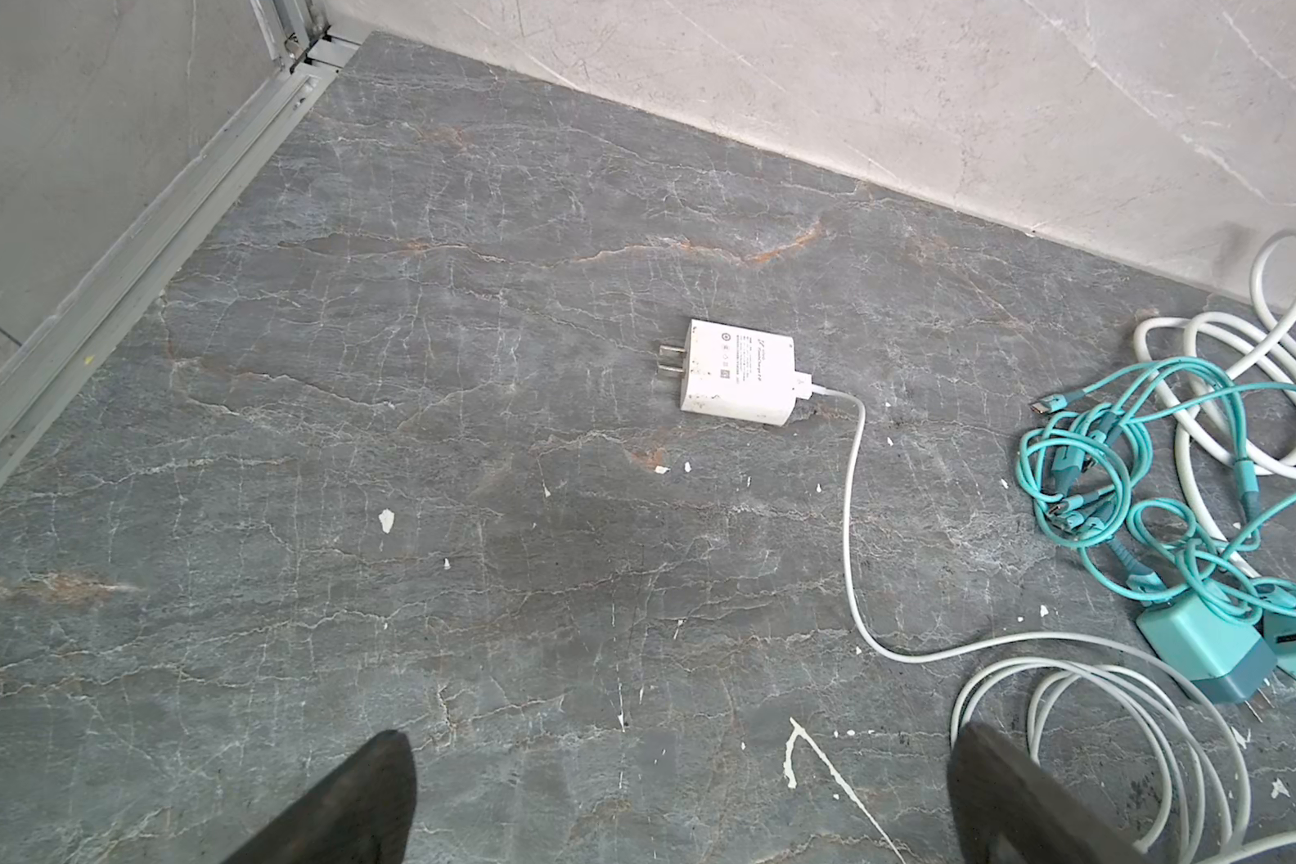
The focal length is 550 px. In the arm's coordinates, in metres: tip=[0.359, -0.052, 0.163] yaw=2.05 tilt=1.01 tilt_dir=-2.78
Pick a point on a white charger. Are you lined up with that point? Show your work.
White charger: at (736, 379)
Where the gripper would land if it went straight down: (610, 788)
Gap right in the picture ≈ 0.052 m
Gap up in the picture ≈ 0.174 m
Picture right, in the arm's axes = (cos(yaw), sin(yaw)) = (cos(2.05), sin(2.05)) = (-0.461, 0.887)
Picture up, in the arm's axes = (-sin(yaw), cos(yaw)) = (-0.887, -0.461)
Move = gap right × picture right + gap up × picture up = 0.052 × (-0.461, 0.887) + 0.174 × (-0.887, -0.461) = (-0.178, -0.034) m
Target = tip + move = (0.359, -0.052) + (-0.178, -0.034) = (0.181, -0.086) m
Distance to move = √((-0.178)² + (-0.034)²) = 0.181 m
Lined up (within 0.02 m)? 0.181 ≥ 0.02, so no
